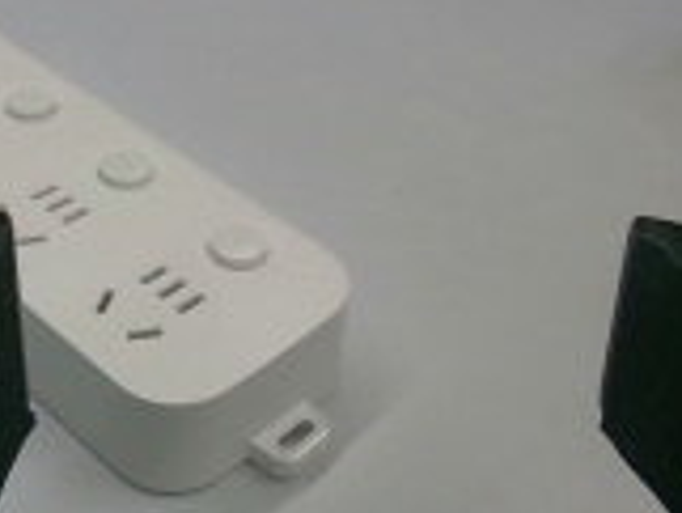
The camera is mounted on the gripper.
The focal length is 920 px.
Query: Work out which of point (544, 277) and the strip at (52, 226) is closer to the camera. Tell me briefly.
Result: The strip at (52, 226), by the look of it.
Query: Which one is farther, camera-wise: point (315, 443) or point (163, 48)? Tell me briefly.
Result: Point (163, 48) sits farther back.
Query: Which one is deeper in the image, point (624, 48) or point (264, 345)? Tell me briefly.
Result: Point (624, 48) is the more distant one.
